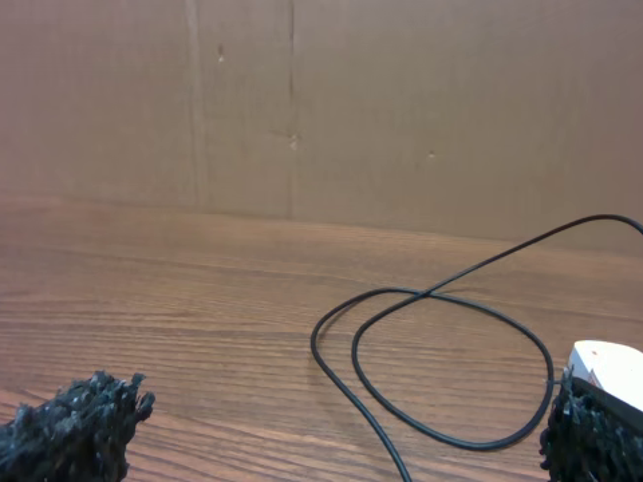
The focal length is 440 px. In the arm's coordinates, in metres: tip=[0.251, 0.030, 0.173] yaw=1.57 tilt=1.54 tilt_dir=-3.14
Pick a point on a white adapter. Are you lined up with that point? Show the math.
White adapter: at (607, 363)
Going straight down, the gripper lands: below the image
Error right in the image ≈ 0.193 m
Error up in the image ≈ 0.172 m
Image right, in the arm's axes = (cos(yaw), sin(yaw)) = (cos(1.57), sin(1.57)) = (0.001, 1.000)
Image up, in the arm's axes = (-sin(yaw), cos(yaw)) = (-1.000, 0.001)
Move = error right * image right + error up * image up = 0.193 * (0.001, 1.000) + 0.172 * (-1.000, 0.001) = (-0.172, 0.193) m
Target = tip + move = (0.251, 0.030) + (-0.172, 0.193) = (0.079, 0.223) m
Distance to move = sqrt((-0.172)^2 + 0.193^2) = 0.259 m
Lined up (within 0.02 m)? 0.259 >= 0.02, so no
